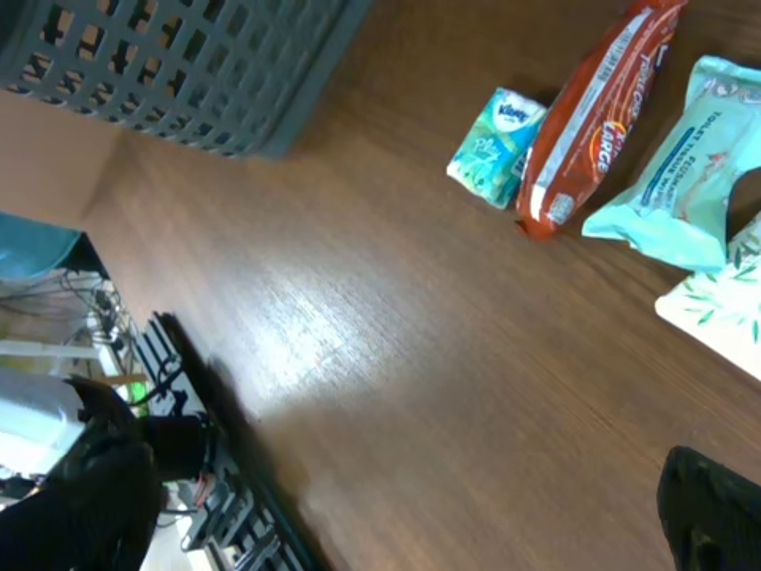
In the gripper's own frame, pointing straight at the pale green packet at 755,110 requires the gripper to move up.
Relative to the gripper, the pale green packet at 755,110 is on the right.
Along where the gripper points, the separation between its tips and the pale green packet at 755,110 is 21.2 cm.
